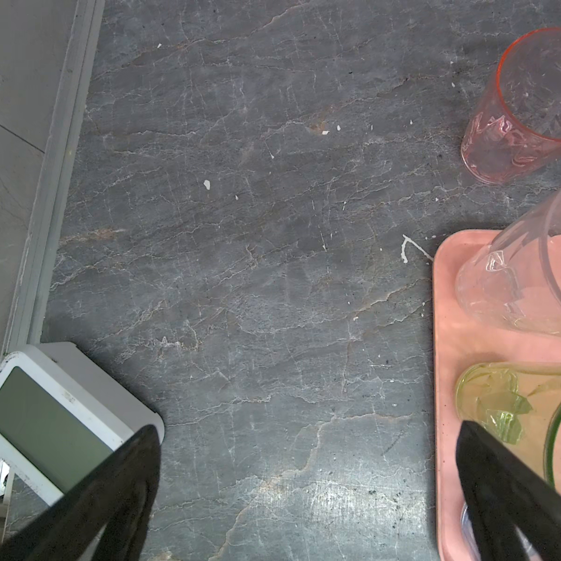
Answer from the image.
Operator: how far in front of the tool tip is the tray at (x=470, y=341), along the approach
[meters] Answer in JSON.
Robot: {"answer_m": 0.154}
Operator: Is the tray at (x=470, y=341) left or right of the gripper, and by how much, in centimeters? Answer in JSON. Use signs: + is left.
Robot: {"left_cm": -14.3}
